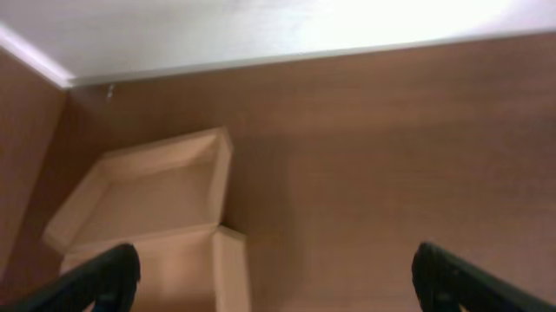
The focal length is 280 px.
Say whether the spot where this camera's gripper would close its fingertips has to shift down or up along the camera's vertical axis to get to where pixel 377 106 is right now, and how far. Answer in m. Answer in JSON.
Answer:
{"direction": "up", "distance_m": 0.113}

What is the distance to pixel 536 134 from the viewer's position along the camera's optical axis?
15.03 inches

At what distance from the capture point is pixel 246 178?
432mm

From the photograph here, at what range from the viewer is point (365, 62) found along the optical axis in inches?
18.48

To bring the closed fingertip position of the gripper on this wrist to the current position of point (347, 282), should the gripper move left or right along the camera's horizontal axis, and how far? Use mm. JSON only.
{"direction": "right", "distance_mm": 88}

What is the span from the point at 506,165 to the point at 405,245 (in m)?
0.177

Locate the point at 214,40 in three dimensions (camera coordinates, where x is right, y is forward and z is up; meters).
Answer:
(-0.113, 0.490, 0.204)

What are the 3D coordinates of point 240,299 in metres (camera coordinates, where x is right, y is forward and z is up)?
(-0.049, 0.353, -0.180)

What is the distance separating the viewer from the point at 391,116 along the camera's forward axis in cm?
42.8

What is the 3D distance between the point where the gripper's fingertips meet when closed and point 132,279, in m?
0.047

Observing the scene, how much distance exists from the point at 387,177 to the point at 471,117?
0.505 ft

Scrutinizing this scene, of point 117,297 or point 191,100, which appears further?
point 191,100

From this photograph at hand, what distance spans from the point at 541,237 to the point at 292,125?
0.351 metres

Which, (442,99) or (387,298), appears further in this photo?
(442,99)

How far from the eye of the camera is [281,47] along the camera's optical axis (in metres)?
0.499

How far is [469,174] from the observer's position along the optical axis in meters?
0.379

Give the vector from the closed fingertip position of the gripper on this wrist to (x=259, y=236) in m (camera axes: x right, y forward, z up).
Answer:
(-0.027, 0.303, -0.078)

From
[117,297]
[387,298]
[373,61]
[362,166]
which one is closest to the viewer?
[117,297]

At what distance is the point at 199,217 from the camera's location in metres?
0.345

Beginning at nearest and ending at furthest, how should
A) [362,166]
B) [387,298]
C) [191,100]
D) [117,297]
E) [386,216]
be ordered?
[117,297]
[387,298]
[386,216]
[362,166]
[191,100]

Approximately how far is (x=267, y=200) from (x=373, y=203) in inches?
5.87

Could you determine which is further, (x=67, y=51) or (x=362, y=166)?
(x=67, y=51)

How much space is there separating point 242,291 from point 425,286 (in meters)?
0.318

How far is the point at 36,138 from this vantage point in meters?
0.502

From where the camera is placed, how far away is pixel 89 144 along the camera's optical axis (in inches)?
20.02

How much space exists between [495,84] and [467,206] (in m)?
0.197

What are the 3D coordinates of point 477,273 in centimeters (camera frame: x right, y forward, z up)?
(4.9, 6.9, -2.9)
